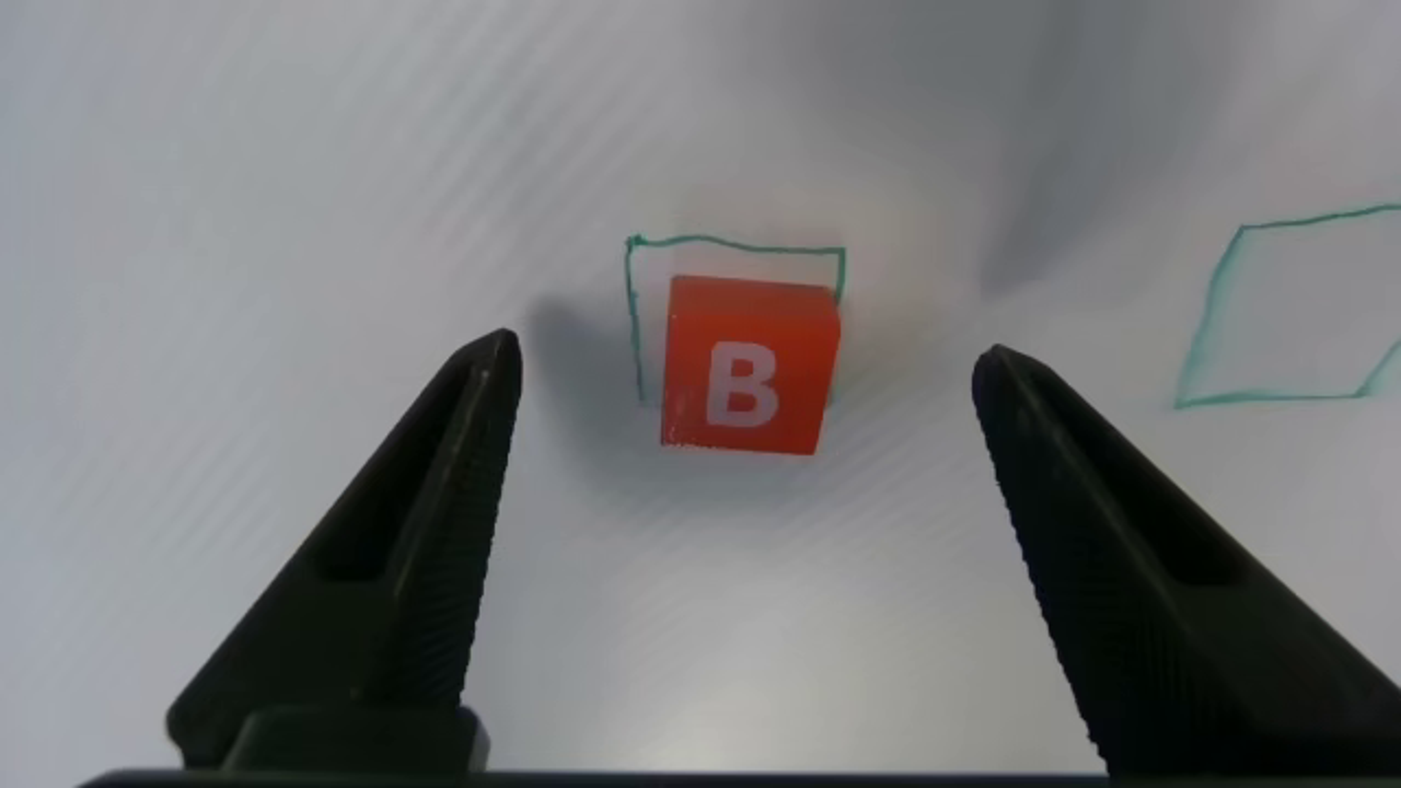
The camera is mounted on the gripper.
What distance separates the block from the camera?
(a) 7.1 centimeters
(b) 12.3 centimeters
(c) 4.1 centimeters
b
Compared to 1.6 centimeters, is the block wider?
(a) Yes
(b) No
a
